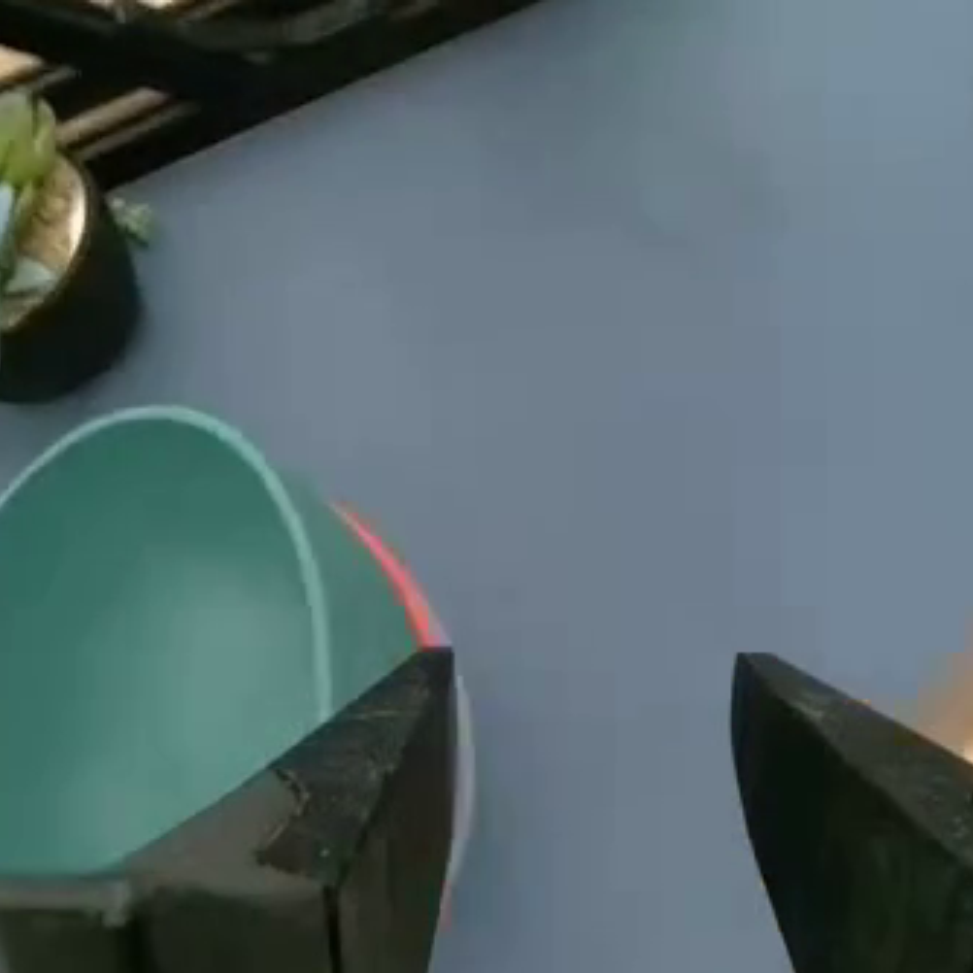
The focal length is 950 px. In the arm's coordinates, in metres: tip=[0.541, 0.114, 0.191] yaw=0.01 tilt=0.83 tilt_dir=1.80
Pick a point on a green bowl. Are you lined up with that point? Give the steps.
Green bowl: at (106, 656)
Spot straight below the gripper: (683, 864)
Error right in the image ≈ -0.152 m
Error up in the image ≈ 0.052 m
Image right, in the arm's axes = (cos(yaw), sin(yaw)) = (cos(0.01), sin(0.01)) = (1.000, 0.010)
Image up, in the arm's axes = (-sin(yaw), cos(yaw)) = (-0.010, 1.000)
Move = error right · image right + error up · image up = -0.152 · (1.000, 0.010) + 0.052 · (-0.010, 1.000) = (-0.153, 0.050) m
Target = tip + move = (0.541, 0.114) + (-0.153, 0.050) = (0.388, 0.164) m
Distance to move = √((-0.153)² + 0.050²) = 0.161 m
Lined up (within 0.02 m)? 0.161 ≥ 0.02, so no
